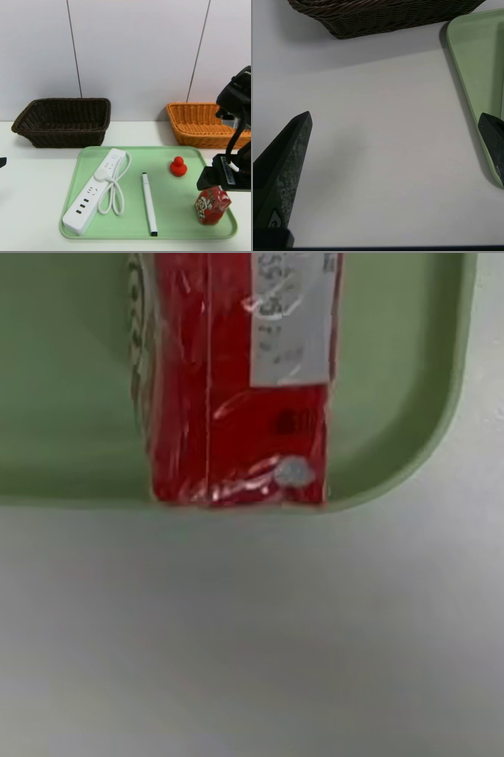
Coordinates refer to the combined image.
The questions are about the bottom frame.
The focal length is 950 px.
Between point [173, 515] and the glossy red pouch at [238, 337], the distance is 0.11 metres.
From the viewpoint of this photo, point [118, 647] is 0.26 metres away.
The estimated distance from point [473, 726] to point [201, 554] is 0.09 metres.
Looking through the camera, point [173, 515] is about 0.25 metres away.
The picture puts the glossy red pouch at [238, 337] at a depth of 0.14 metres.
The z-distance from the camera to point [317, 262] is 0.14 metres.
